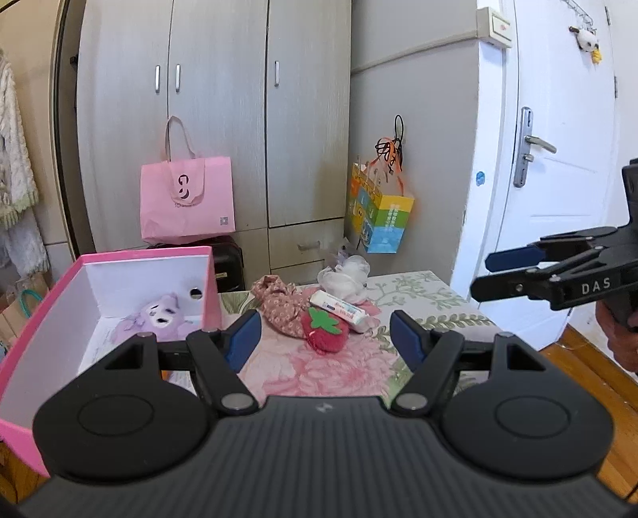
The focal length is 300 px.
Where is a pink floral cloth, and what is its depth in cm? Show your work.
Location: (279, 303)
Edge pixels: (264, 276), (305, 336)
Size in pixels = √((305 − 264)² + (336 − 276)²) = 73 px
Real size ≈ 10.0 cm
Distance from the camera = focal length × real size / size in pixels = 300 × 10.0 / 73 = 41.1 cm
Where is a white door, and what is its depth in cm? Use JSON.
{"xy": [558, 179], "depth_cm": 72.7}
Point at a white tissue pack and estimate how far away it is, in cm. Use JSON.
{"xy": [343, 311], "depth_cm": 38.4}
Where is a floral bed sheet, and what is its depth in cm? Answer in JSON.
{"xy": [319, 371], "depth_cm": 33.5}
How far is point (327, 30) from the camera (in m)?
0.951
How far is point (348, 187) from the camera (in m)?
1.275
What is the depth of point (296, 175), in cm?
115.4
